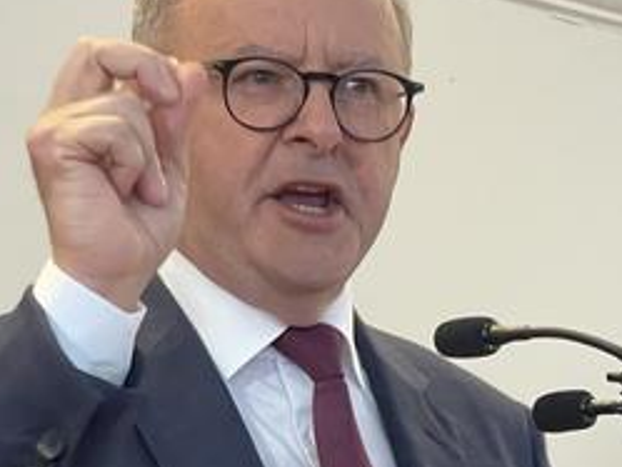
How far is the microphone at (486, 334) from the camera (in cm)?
184.0
